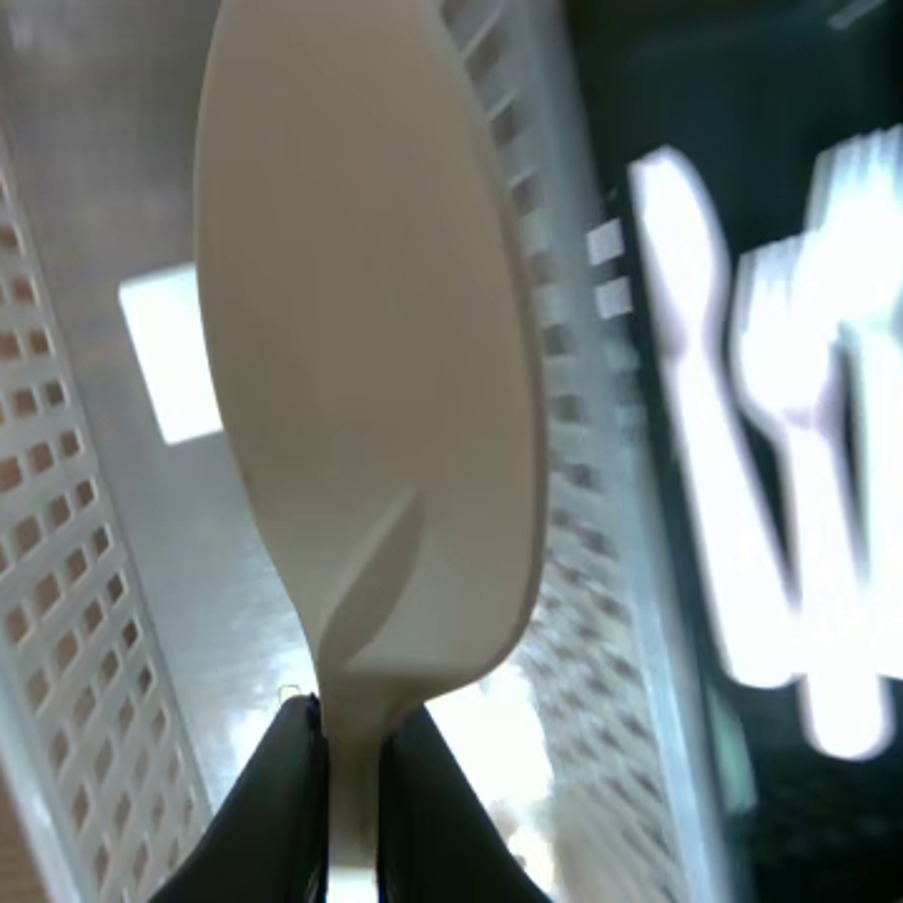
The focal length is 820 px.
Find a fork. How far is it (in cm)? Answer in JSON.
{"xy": [786, 377], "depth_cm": 22.6}
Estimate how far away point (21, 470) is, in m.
0.177
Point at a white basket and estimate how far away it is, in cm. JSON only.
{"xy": [18, 615], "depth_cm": 15.9}
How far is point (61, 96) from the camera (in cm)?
21.1
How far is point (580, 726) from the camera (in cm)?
20.8
